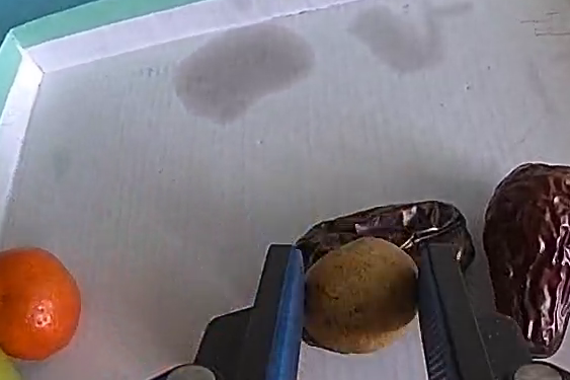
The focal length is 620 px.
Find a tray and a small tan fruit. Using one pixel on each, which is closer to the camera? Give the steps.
Tray: pixel (167, 132), depth ≈ 24.5 cm
Small tan fruit: pixel (364, 283), depth ≈ 12.3 cm
Compare the depths: 12.3 < 24.5
Closer to the camera: small tan fruit
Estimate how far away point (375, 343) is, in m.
0.125
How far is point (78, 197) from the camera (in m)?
0.233
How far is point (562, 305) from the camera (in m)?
0.155
